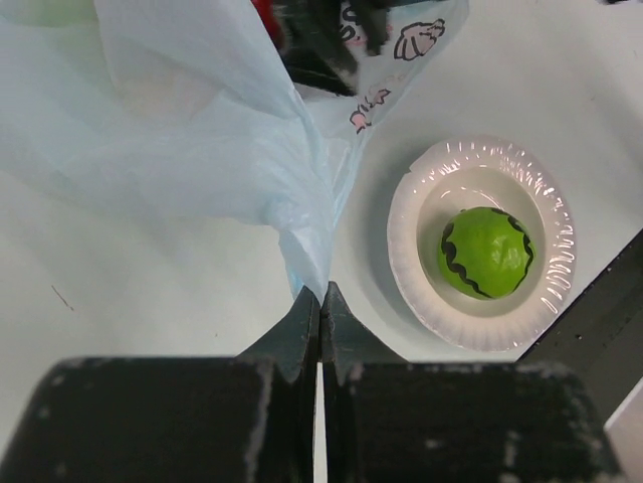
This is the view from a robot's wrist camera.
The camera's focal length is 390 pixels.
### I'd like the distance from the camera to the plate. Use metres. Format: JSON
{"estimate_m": 0.390}

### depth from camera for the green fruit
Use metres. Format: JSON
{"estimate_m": 0.318}

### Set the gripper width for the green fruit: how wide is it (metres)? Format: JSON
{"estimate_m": 0.076}

